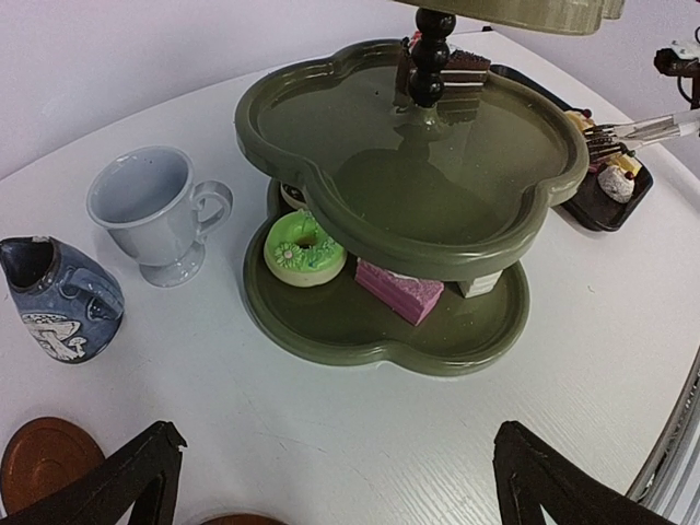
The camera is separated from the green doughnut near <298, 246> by 29.0 cm.
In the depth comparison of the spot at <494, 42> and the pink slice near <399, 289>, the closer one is the pink slice near <399, 289>.
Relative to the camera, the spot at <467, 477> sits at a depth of 22.4 cm.
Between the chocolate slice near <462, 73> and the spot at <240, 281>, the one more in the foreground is the chocolate slice near <462, 73>.
